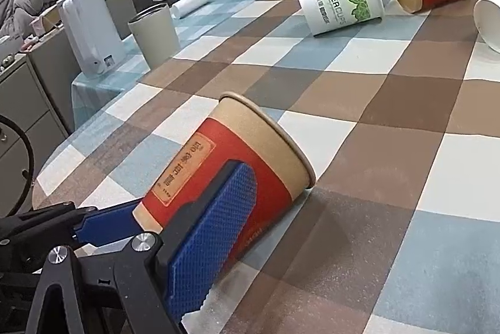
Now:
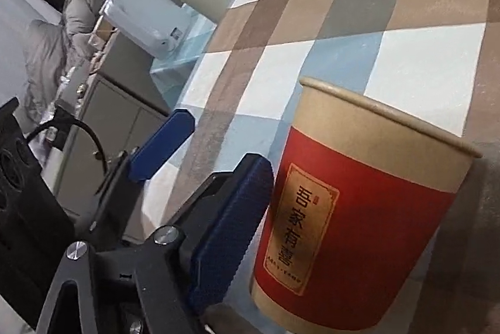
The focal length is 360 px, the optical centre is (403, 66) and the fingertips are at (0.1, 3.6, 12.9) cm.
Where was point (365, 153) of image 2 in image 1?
[246, 135]
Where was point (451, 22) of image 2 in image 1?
[333, 117]
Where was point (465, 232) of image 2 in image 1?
[298, 245]
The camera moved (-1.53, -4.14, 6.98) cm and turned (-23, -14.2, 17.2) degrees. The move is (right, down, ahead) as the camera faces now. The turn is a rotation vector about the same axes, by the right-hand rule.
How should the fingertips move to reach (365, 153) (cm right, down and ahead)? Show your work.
Same point in image 1: (246, 135)
Lens distortion: too large to triangulate
Depth by eye ≈ 9.7 cm
Right of the camera = (x - centre x) * depth / focal length = (365 - 403) * 9.7 / 360 = -1.0 cm
Down from the camera = (y - centre y) * depth / focal length = (153 - 66) * 9.7 / 360 = 2.3 cm
Offset = (right, down, depth) - fingertips = (-1.0, 2.3, 9.7) - (0.1, 3.6, 12.9) = (-1.1, -1.3, -3.2) cm
Between the fingers? no
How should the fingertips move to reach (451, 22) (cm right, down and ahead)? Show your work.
Same point in image 1: (333, 117)
Lens distortion: small
Corrected for the turn = (333, 117) rotated by (23, 14.2, -17.2) degrees = (419, -23)
Disparity in y = -23 - 22 = -45 px
Pixels from centre = -23 - 66 = -89 px
Depth = (focal length * move down - pixels from centre * move ahead) / disparity = (360 * (-4.14) - (-89) * 6.98) / (-45) = (-1490.4 - (-621.22)) / (-45) = -869.18 / (-45) = 19.3 cm
Right of the camera = (x - centre x) * depth / focal length = (451 - 403) * 19.3 / 360 = 2.6 cm
Down from the camera = (y - centre y) * depth / focal length = (22 - 66) * 19.3 / 360 = -2.4 cm
Offset = (right, down, depth) - fingertips = (2.6, -2.4, 19.3) - (0.1, 3.6, 12.9) = (2.5, -6.0, 6.4) cm
Between the fingers? no
